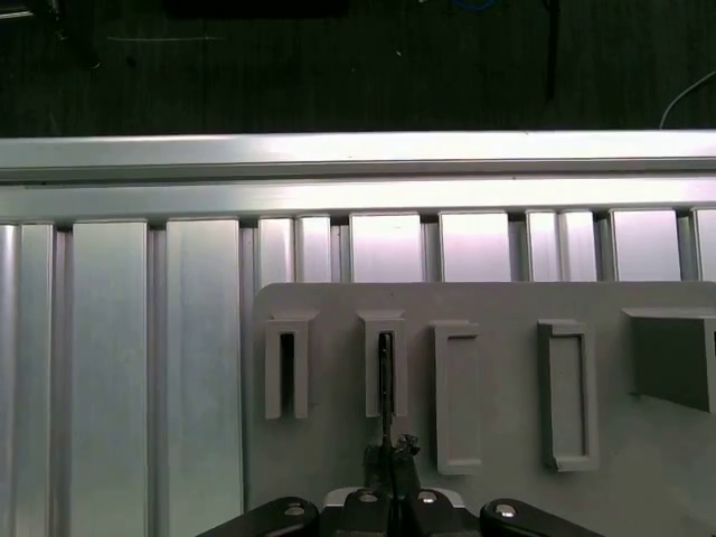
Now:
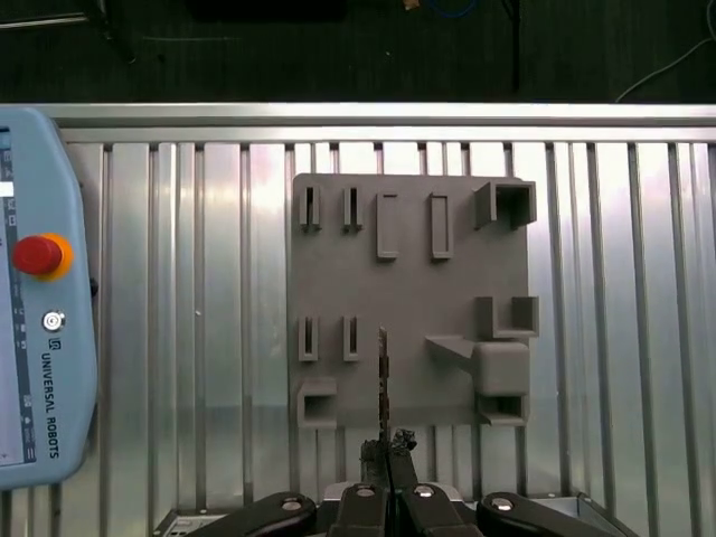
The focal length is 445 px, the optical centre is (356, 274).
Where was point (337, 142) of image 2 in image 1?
[347, 215]
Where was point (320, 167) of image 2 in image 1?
[312, 268]
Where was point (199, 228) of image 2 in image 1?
[65, 400]
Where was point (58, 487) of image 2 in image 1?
out of view
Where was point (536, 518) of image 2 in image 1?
on the gripper
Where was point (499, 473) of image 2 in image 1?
out of view
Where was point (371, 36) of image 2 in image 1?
[379, 33]
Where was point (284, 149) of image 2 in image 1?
[239, 232]
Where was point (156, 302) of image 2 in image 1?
out of view
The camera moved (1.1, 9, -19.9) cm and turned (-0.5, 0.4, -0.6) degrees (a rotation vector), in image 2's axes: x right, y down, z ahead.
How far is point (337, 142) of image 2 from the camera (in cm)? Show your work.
Match in image 1: (347, 215)
Lens distortion: small
Without the rotation = (347, 215) rotated by (0.5, -0.4, 0.6) degrees = (345, 211)
Shift in y = 211 - 142 = 69 px
Pixels from centre = 211 - 274 = -63 px
Depth = (focal length * move down - pixels from centre * move ahead) / shift = (445 * 9 - (-63) * (-19.9)) / 69 = (4005 - 1253.7) / 69 = 2751.3 / 69 = 39.9 cm
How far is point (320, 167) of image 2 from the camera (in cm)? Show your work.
Match in image 1: (312, 268)
Lens distortion: small
Without the rotation = (312, 268) rotated by (0.5, -0.4, 0.6) degrees = (309, 264)
Shift in y = 264 - 167 = 97 px
Pixels from centre = 264 - 274 = -10 px
Depth = (focal length * move down - pixels from centre * move ahead) / shift = (445 * 9 - (-10) * (-19.9)) / 97 = (4005 - 199) / 97 = 3806 / 97 = 39.2 cm
